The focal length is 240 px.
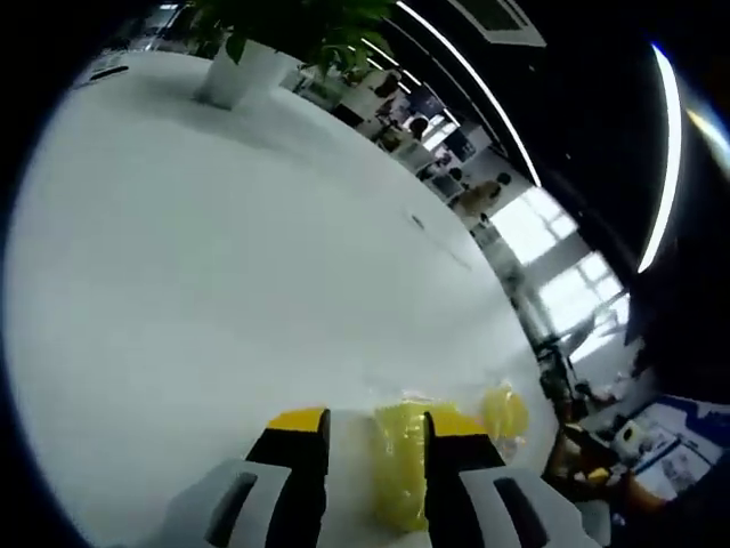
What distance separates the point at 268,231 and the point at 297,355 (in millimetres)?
110

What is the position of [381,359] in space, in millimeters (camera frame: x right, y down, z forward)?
(3, 52, 201)

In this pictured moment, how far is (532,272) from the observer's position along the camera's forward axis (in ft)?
13.75

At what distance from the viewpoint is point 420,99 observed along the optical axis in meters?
2.36

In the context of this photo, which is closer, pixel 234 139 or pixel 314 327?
pixel 314 327

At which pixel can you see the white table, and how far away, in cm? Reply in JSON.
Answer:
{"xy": [228, 297], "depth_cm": 13.0}

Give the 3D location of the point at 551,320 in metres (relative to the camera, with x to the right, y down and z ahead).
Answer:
(3.309, 0.427, 3.724)

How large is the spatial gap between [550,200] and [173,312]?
6.05m

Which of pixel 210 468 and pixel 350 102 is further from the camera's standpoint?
pixel 350 102

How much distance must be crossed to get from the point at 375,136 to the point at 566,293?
427.8 cm

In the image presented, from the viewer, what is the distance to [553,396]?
69.0 centimetres

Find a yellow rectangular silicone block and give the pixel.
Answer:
(402, 461)

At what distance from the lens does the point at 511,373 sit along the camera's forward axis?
45.0 centimetres

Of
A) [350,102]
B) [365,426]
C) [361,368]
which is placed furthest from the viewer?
[350,102]

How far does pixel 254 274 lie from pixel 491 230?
5043mm

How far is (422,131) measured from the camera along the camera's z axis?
2366 millimetres

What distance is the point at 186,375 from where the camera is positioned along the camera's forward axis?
8.8 cm

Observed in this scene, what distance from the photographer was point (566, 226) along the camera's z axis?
378.0 centimetres

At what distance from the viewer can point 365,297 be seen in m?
0.23
